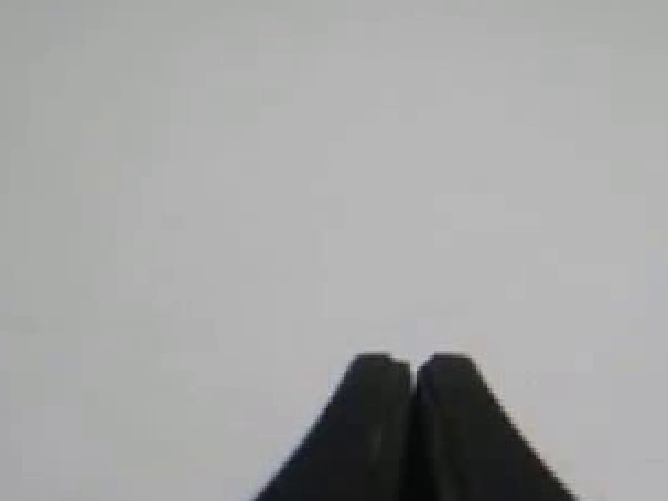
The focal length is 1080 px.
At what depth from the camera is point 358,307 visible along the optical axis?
41.2 centimetres

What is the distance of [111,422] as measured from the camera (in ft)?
1.202

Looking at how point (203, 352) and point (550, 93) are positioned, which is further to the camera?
point (550, 93)

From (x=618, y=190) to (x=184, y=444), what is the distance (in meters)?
0.229

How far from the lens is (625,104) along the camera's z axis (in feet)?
1.773

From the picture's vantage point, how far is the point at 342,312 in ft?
1.348

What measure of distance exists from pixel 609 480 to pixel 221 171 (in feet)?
0.729

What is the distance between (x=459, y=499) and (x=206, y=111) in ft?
1.491

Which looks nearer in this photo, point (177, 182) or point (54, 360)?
point (54, 360)

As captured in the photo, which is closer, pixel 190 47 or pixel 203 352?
pixel 203 352

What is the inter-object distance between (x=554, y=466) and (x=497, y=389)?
0.122 ft

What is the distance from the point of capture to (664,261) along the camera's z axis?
1.437ft

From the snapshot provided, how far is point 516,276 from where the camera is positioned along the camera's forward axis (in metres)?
0.429

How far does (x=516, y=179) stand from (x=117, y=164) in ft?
0.585

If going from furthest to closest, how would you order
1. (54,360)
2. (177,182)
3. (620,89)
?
1. (620,89)
2. (177,182)
3. (54,360)

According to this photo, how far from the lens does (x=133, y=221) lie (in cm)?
45.4

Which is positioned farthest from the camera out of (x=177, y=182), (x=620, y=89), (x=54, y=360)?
(x=620, y=89)

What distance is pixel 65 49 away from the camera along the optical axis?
1.876 feet

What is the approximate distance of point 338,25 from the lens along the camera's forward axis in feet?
1.980

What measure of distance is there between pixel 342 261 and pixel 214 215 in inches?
2.41

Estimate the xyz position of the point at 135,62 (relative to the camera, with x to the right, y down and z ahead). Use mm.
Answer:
(-102, -97, 563)

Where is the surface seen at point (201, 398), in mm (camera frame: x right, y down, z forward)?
(-45, 50, 375)

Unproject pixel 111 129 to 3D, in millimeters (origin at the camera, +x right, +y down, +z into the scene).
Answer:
(-104, -57, 511)
